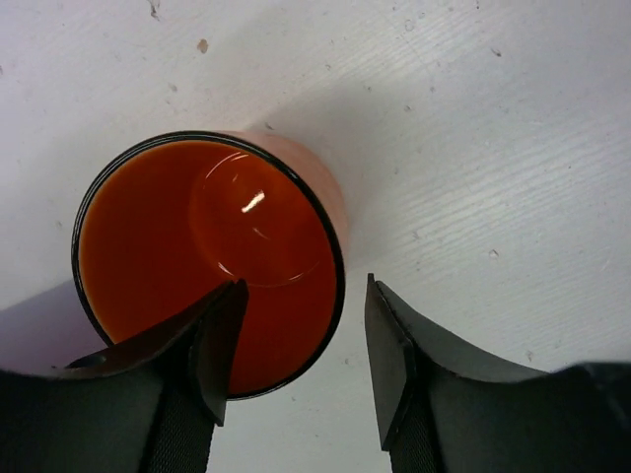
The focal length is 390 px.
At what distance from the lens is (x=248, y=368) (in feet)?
0.476

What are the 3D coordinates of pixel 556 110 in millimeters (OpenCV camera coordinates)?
(104, -57, 169)

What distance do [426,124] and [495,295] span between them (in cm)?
9.6

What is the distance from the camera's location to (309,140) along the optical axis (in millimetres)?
184

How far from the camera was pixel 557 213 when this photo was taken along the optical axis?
0.602 feet

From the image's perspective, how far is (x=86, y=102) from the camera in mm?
188

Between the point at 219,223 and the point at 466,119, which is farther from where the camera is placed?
the point at 219,223

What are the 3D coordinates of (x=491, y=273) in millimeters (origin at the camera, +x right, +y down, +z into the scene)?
(87, 17, 197)

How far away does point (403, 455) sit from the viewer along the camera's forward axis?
0.333 ft

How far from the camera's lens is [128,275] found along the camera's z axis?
142 millimetres

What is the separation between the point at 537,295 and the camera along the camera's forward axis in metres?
0.198

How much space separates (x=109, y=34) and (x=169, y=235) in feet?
0.324

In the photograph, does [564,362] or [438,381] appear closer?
[438,381]

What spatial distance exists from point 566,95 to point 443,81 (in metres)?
0.054

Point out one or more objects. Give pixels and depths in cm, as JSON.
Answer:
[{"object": "white counter", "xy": [493, 148], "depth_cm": 17.7}]

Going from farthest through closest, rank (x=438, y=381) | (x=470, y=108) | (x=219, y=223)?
(x=219, y=223) > (x=470, y=108) > (x=438, y=381)

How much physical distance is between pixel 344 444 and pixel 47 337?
20.0cm

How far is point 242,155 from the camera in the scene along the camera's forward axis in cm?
18.4
